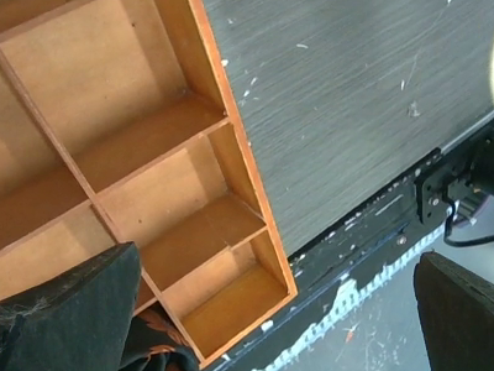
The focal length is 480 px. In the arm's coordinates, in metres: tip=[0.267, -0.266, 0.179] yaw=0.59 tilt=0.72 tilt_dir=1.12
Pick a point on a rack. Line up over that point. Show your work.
Rack: at (73, 127)
Spot straight below the gripper: (98, 103)
Gap right in the image ≈ -0.015 m
Gap up in the image ≈ -0.010 m
Image right, in the arm's axes = (cos(yaw), sin(yaw)) = (cos(0.59), sin(0.59)) = (0.831, 0.556)
Image up, in the arm's axes = (-sin(yaw), cos(yaw)) = (-0.556, 0.831)
Move = gap right · image right + gap up · image up = -0.015 · (0.831, 0.556) + (-0.010) · (-0.556, 0.831) = (-0.007, -0.017) m
Goal = tip + move = (0.267, -0.266) + (-0.007, -0.017) = (0.260, -0.283) m
Length of the move = √((-0.007)² + (-0.017)²) = 0.018 m
Lined up to begin with (within 0.02 m)? 0.018 < 0.02, so yes
